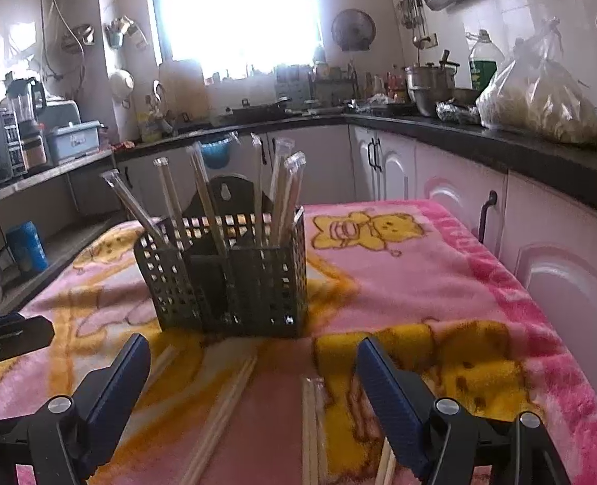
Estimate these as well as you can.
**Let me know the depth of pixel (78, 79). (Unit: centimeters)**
145.2 centimeters from the camera.

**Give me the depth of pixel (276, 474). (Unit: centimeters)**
Somewhere near 18.3 centimeters.

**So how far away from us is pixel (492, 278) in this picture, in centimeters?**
37.6 centimeters or so.

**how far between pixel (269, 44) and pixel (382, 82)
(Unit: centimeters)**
78.7 centimeters

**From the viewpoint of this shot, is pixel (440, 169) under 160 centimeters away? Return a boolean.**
true

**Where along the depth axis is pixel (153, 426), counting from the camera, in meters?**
Around 0.221 meters.

